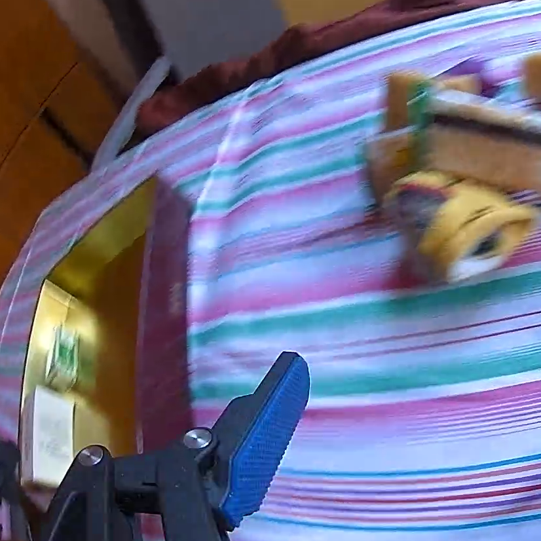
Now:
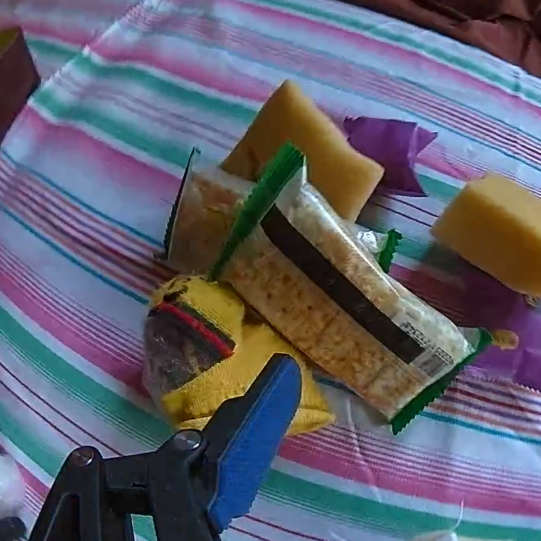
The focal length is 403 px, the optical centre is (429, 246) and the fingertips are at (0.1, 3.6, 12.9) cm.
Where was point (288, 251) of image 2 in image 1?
[455, 125]
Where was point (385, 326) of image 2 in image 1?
[529, 135]
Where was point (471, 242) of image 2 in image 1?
out of view
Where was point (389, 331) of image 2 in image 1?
[533, 137]
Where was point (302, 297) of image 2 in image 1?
[477, 146]
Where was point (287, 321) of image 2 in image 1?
[478, 166]
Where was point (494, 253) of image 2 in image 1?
out of view
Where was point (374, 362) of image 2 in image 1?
[535, 162]
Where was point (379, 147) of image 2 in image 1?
[462, 72]
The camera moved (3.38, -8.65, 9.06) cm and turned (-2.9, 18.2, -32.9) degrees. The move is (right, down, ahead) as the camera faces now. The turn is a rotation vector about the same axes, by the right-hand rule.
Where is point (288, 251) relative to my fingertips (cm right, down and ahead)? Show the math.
In image 1: (455, 125)
Lens distortion: small
Without the rotation = (455, 125) rotated by (2.9, -18.2, 32.9) degrees = (401, 101)
Disparity in y = 101 − 251 = -150 px
Pixels from centre = 101 − 246 = -145 px
Depth = (focal length × move down − pixels from centre × move ahead) ÷ disparity = (403 × (-8.65) − (-145) × 9.06) ÷ (-150) = (-3485.95 − (-1313.7)) ÷ (-150) = -2172.25 ÷ (-150) = 14.5 cm
Right of the camera ≈ -5.3 cm
Down from the camera ≈ 0.2 cm
From the fingertips = (right, down, depth) − fingertips = (-5.3, 0.2, 14.5) − (0.1, 3.6, 12.9) = (-5.4, -3.4, 1.6) cm
Is that point where the fingertips would close? no
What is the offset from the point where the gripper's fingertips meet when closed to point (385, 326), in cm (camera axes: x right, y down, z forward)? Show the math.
In image 1: (529, 135)
Lens distortion: small
Without the rotation = (529, 135) rotated by (2.9, -18.2, 32.9) degrees = (454, 154)
Disparity in y = 154 − 326 = -172 px
Pixels from centre = 154 − 246 = -92 px
Depth = (focal length × move down − pixels from centre × move ahead) ÷ disparity = (403 × (-8.65) − (-92) × 9.06) ÷ (-172) = (-3485.95 − (-833.52)) ÷ (-172) = -2652.43 ÷ (-172) = 15.4 cm
Right of the camera = (x − centre x) × depth ÷ focal length = (385 − 429) × 15.4 ÷ 403 = -1.7 cm
Down from the camera = (y − centre y) × depth ÷ focal length = (326 − 246) × 15.4 ÷ 403 = 3.1 cm
From the fingertips = (right, down, depth) − fingertips = (-1.7, 3.1, 15.4) − (0.1, 3.6, 12.9) = (-1.8, -0.5, 2.5) cm
Is that point where the fingertips would close? no
